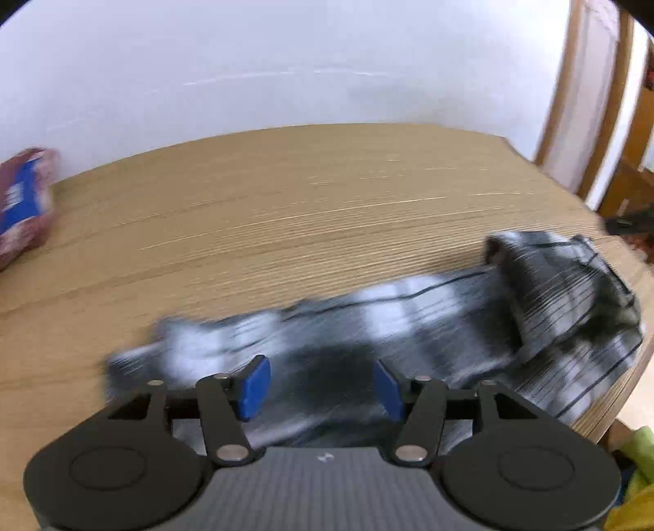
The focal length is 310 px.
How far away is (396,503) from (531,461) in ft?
0.108

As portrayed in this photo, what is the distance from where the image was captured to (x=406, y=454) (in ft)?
0.197

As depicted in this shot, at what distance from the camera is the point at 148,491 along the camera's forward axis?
0.140 feet

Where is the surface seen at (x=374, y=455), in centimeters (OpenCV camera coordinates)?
(1.0, 3.7, 6.0)

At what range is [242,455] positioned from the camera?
0.059m

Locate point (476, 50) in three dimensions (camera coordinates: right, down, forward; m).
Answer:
(0.431, -0.684, 0.617)

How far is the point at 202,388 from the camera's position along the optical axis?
88 mm

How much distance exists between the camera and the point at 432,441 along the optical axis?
64 millimetres

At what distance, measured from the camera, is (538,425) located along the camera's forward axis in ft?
0.198

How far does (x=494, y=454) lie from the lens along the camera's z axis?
0.055 metres

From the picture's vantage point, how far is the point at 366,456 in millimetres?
60

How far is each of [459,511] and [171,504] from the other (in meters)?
0.054

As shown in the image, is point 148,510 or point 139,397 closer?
point 148,510

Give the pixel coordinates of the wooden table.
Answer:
(286,204)

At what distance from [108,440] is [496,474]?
88 mm

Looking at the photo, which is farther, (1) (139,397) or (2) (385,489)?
(1) (139,397)

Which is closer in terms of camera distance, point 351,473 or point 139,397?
point 351,473

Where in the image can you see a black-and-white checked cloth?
(368, 327)
